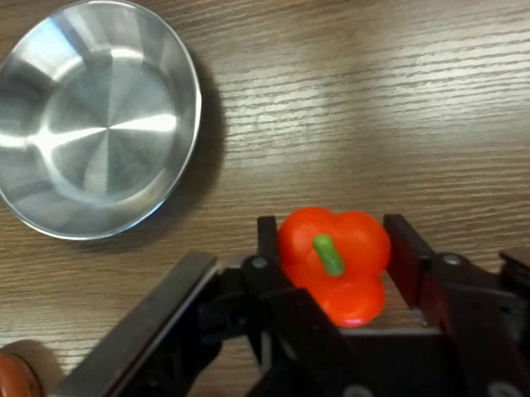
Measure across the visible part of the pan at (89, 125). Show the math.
True size: about 13.6 cm
Edges: (3, 200), (181, 40)
Size in the image = sqrt((181 - 3)^2 + (200 - 40)^2) = 239 px
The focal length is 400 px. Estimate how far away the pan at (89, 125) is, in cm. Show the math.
Depth = focal length * true size / size in the image = 400 * 13.6 / 239 = 22.8 cm
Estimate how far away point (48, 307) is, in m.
0.248
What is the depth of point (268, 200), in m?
0.223
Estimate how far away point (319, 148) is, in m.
0.219
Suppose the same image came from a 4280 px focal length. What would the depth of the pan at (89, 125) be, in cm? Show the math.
Depth = focal length * true size / size in the image = 4280 * 13.6 / 239 = 243.5 cm
